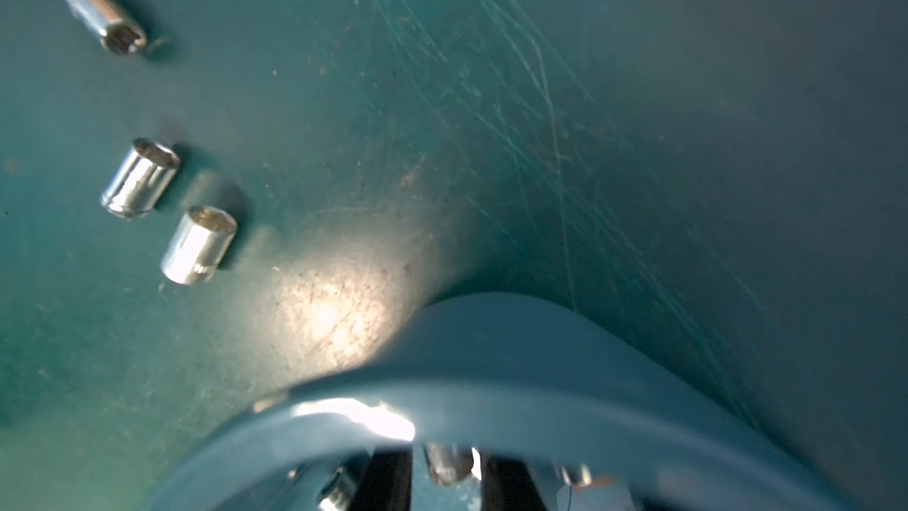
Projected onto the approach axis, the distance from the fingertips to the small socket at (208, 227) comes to 2.5 cm.
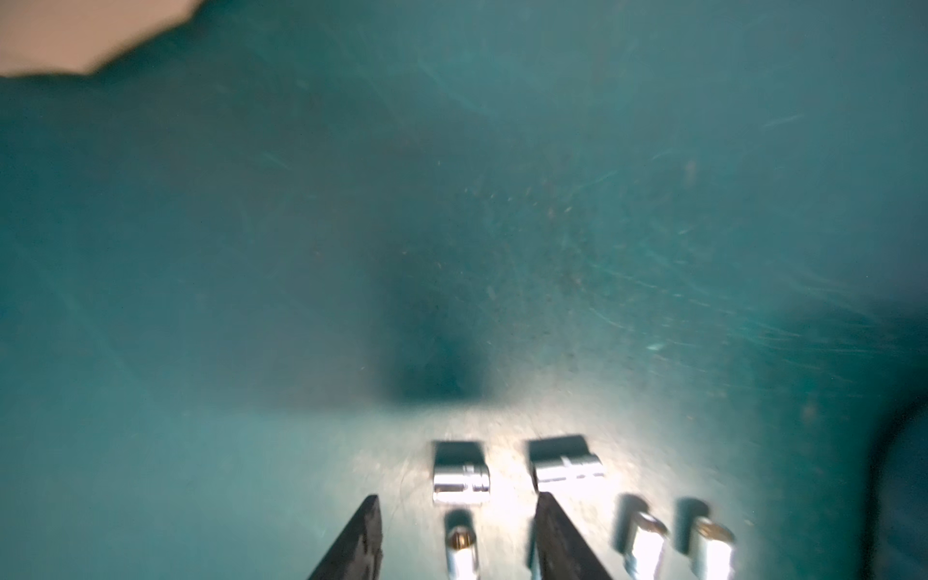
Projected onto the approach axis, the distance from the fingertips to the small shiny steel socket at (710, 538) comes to 1.3 cm.
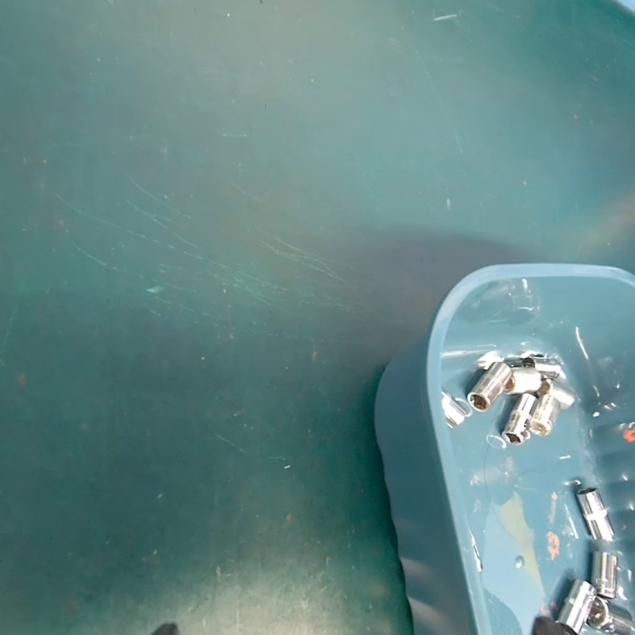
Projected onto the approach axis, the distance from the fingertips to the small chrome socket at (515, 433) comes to 11.7 cm.
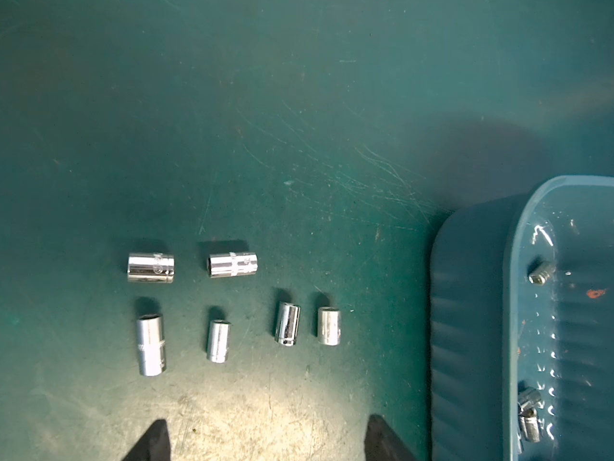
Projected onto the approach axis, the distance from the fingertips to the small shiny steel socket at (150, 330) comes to 5.1 cm.
